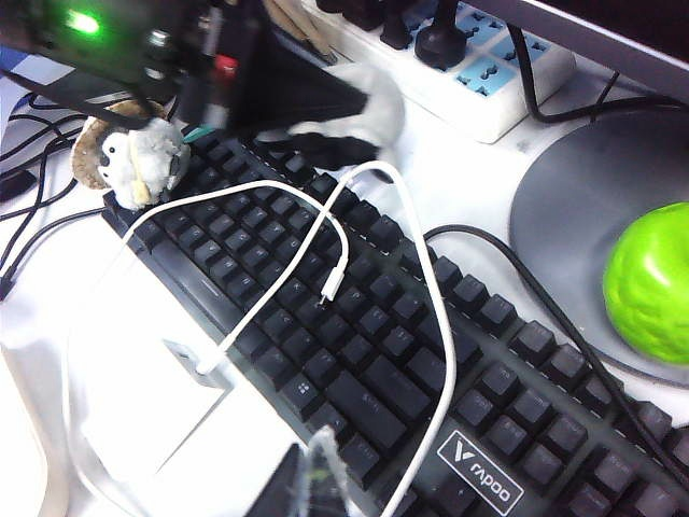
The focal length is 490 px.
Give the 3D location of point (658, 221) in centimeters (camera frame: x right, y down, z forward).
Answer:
(14.6, -1.7, 23.4)

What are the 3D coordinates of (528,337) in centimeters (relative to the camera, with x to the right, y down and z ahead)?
(9.2, 4.2, 25.4)

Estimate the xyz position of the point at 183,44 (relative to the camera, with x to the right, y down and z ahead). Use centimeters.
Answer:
(-7.3, -9.3, 21.5)

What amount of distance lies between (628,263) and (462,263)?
0.360ft

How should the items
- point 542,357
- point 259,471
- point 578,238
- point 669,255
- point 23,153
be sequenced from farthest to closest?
point 23,153 → point 578,238 → point 259,471 → point 542,357 → point 669,255

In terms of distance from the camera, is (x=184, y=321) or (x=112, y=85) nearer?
(x=184, y=321)

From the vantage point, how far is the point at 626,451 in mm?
225

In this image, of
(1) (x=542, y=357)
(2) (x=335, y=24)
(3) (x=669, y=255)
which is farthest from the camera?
(2) (x=335, y=24)

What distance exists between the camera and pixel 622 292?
23.8 cm

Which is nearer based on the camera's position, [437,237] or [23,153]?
[437,237]

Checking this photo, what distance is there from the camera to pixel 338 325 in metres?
0.282

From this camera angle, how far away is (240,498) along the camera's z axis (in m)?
0.276

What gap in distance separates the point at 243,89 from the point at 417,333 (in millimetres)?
154

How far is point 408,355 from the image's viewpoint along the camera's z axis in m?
0.268

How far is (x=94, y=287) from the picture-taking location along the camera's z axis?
1.202 ft

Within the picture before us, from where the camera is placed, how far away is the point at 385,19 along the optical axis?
0.400 metres

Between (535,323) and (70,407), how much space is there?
0.294 m

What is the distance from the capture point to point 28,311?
36.7 cm

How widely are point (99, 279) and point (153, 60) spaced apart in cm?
20.7

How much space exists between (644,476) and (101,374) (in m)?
0.318

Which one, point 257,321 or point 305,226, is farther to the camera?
point 305,226

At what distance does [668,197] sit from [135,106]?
342mm

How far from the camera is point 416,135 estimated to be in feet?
1.290
